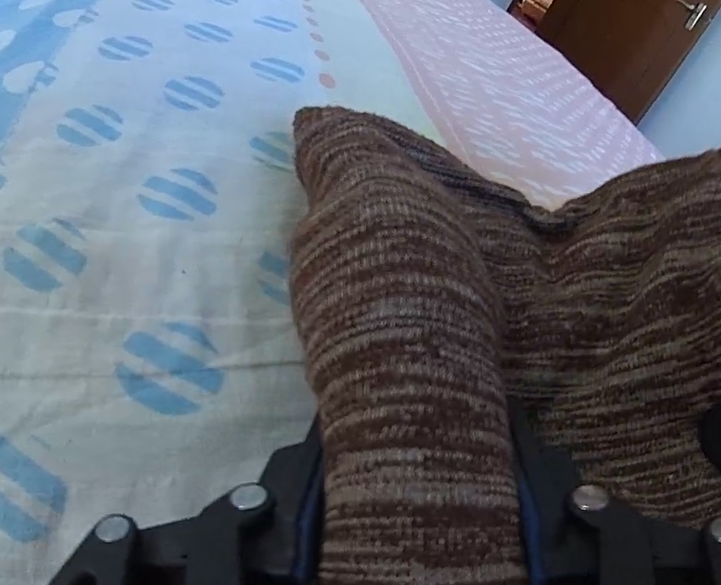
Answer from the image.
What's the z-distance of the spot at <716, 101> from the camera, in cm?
143.6 cm
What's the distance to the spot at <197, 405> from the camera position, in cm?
11.1 cm
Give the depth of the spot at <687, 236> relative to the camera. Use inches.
4.1 in
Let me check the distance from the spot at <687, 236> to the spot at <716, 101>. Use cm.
209.8 cm
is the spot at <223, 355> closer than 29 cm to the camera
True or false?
True
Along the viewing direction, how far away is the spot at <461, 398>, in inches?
3.1 in
